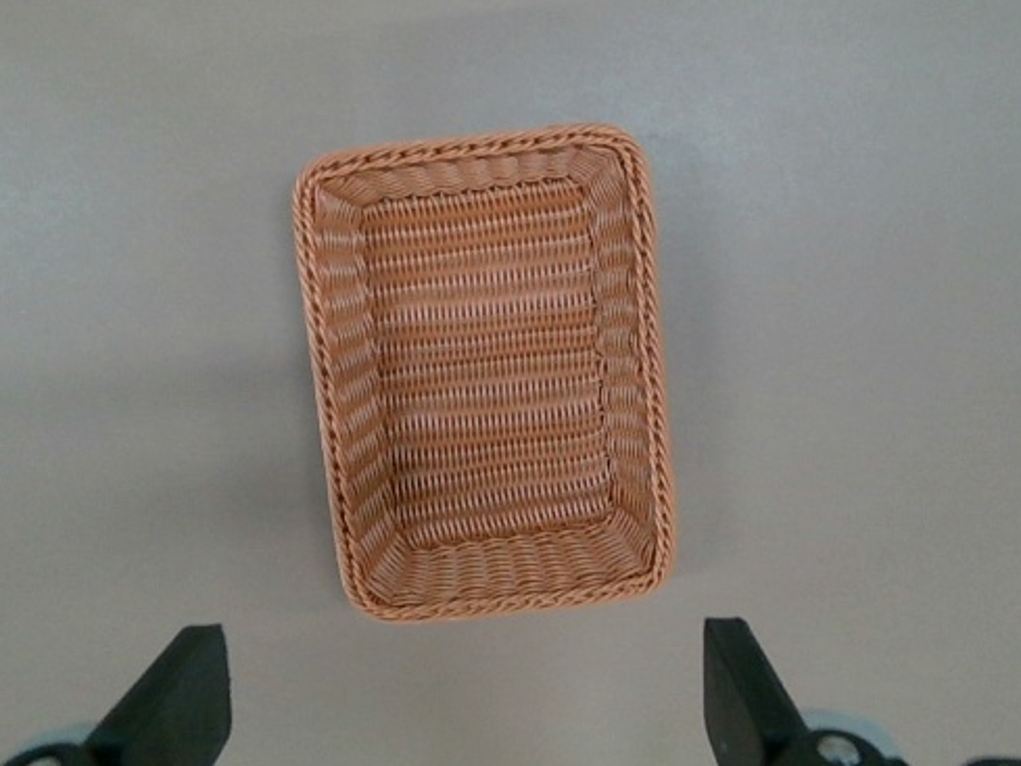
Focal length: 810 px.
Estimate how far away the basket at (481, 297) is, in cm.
57.8
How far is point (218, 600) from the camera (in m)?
0.652
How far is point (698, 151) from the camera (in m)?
0.603
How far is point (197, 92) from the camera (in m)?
0.599
